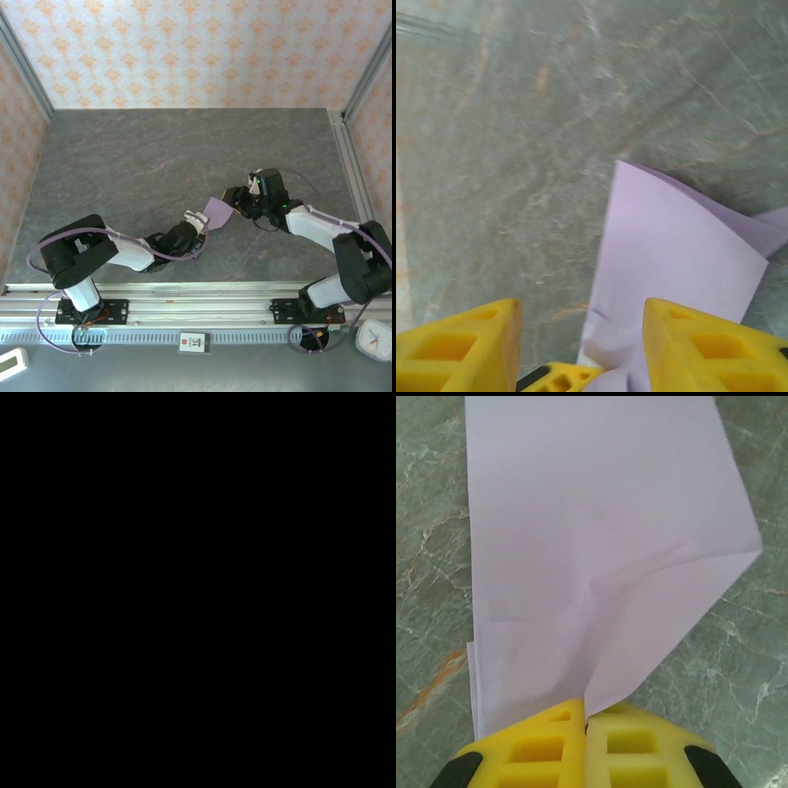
Is the paper at pixel (x=668, y=245) sitting left or right of the fingertips?
Right
How much more must the gripper move forward for its fingers to be level with the paper at pixel (x=668, y=245)? Roughly is fine.
6 centimetres
